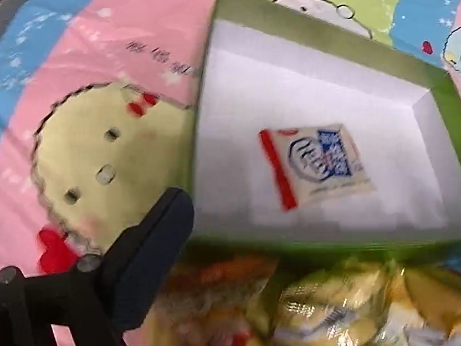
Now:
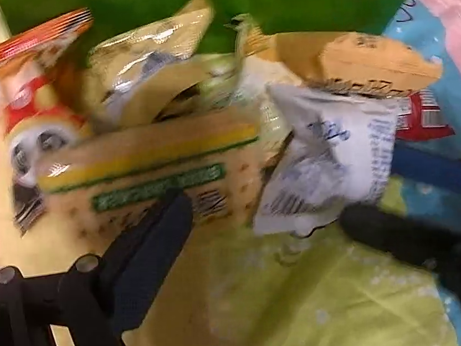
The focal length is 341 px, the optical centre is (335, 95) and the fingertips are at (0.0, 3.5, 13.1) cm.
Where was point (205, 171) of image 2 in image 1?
out of view
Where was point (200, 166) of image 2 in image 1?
out of view
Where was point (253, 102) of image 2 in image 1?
[392, 340]
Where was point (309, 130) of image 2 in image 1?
out of view
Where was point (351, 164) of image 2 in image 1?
out of view
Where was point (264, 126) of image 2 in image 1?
out of view
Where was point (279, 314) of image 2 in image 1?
out of view
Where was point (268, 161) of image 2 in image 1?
out of view
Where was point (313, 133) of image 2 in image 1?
out of view
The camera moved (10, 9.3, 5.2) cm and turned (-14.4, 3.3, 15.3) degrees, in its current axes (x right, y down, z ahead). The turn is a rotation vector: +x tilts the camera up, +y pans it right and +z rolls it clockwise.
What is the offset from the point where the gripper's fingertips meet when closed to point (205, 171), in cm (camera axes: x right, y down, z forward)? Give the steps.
Same point in image 1: out of view, so can't triangulate
Depth by eye ≈ 13.8 cm
Right of the camera ≈ -5.6 cm
Down from the camera ≈ 3.3 cm
From the fingertips = (right, down, depth) - fingertips = (-5.6, 3.3, 13.8) - (0.0, 3.5, 13.1) = (-5.6, -0.2, 0.7) cm
If I closed now, would that point be between the fingertips? no
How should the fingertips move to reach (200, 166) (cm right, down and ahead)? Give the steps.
Same point in image 1: out of view, so can't triangulate
Depth by eye ≈ 13.6 cm
Right of the camera ≈ -5.8 cm
Down from the camera ≈ 3.0 cm
From the fingertips = (right, down, depth) - fingertips = (-5.8, 3.0, 13.6) - (0.0, 3.5, 13.1) = (-5.8, -0.5, 0.5) cm
If I closed now, would that point be between the fingertips? no
